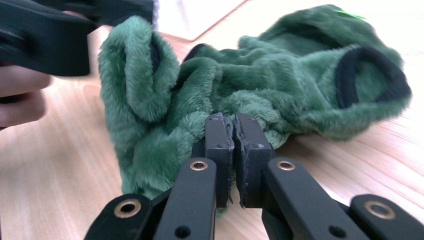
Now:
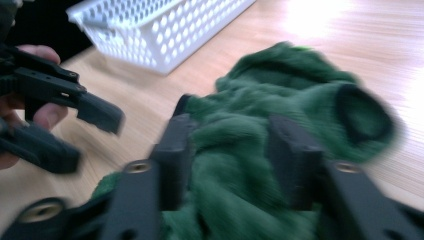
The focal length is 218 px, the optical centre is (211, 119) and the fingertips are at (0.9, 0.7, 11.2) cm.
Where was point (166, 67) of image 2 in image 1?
[193, 34]
